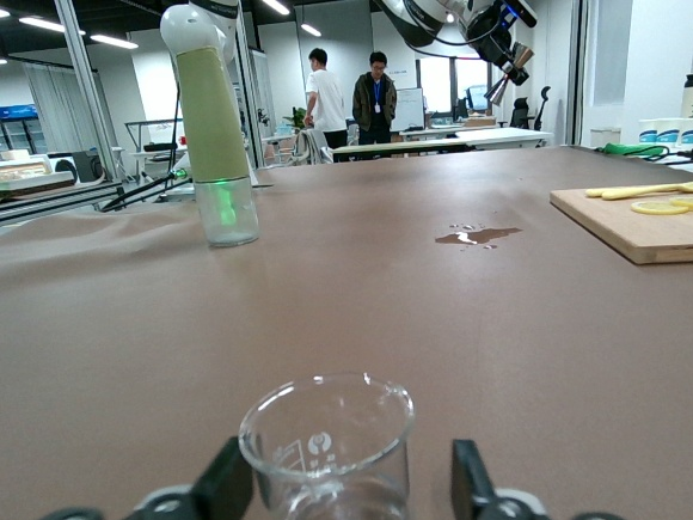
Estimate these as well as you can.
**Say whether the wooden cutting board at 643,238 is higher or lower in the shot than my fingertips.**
higher

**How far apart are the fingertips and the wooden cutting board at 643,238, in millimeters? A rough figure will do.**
372 mm

